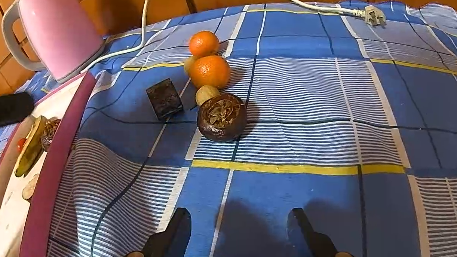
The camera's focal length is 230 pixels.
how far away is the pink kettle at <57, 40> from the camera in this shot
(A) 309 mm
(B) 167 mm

(A)

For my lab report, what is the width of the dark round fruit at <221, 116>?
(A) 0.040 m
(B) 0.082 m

(A)

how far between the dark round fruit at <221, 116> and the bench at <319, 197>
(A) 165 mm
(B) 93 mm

(B)

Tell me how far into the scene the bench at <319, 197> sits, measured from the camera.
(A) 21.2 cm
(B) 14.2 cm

(B)

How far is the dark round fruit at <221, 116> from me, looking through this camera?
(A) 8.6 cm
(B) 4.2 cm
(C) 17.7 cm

(C)

